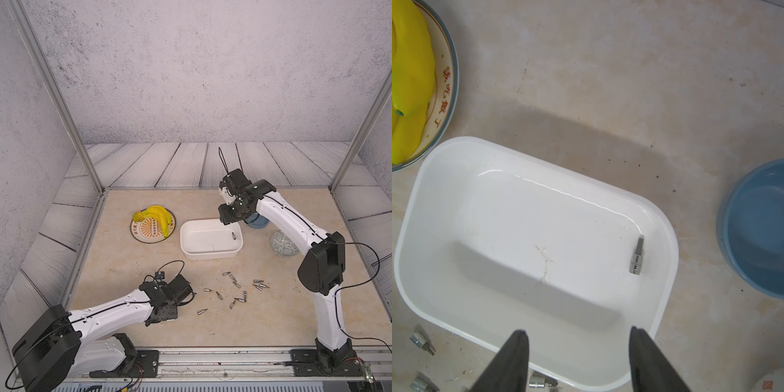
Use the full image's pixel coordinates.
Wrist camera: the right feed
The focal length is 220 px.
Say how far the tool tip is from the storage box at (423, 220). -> 199 millimetres
